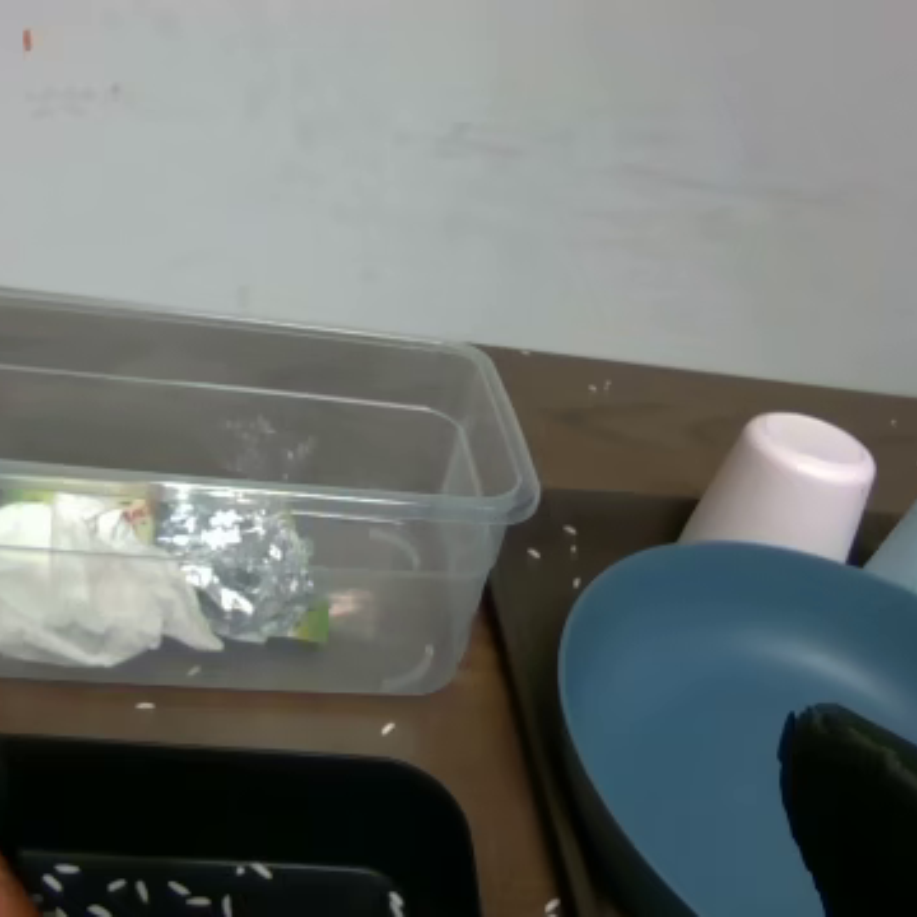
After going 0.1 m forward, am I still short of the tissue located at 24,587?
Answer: yes
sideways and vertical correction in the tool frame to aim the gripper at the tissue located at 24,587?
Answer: left 12.0 cm, then down 8.3 cm
